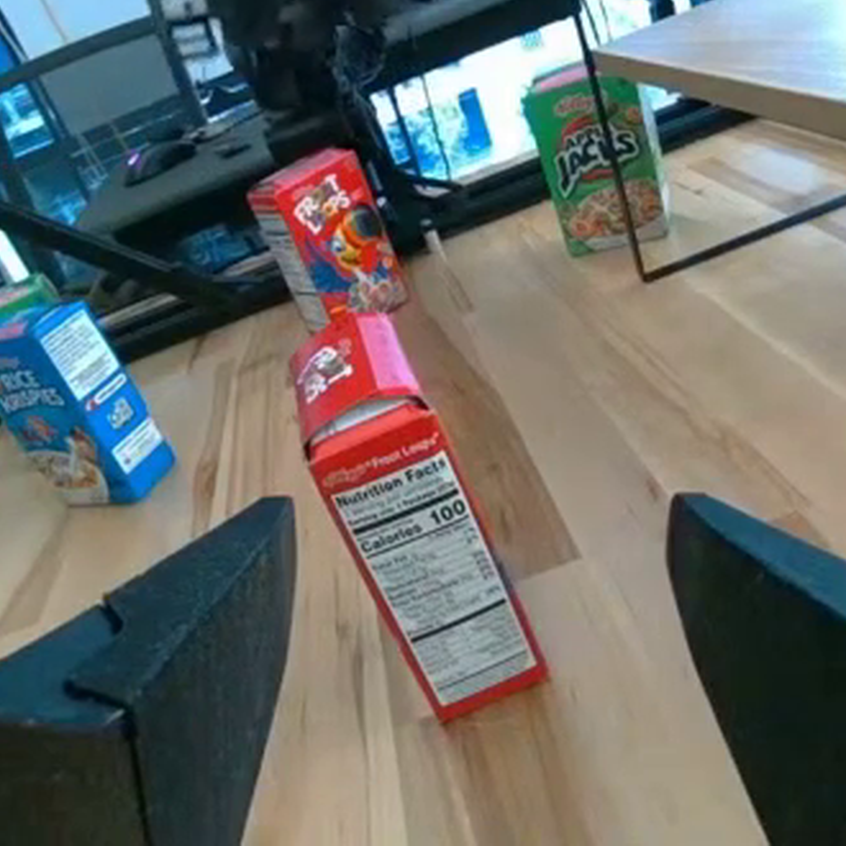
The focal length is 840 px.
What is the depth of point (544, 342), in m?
0.51
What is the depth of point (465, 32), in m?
1.08
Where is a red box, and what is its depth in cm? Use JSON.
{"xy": [383, 462], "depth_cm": 23.6}
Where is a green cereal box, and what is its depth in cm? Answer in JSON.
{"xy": [560, 111], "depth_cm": 55.1}
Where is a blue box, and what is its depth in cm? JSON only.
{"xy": [42, 362], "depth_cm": 46.8}
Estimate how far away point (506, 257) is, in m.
0.65
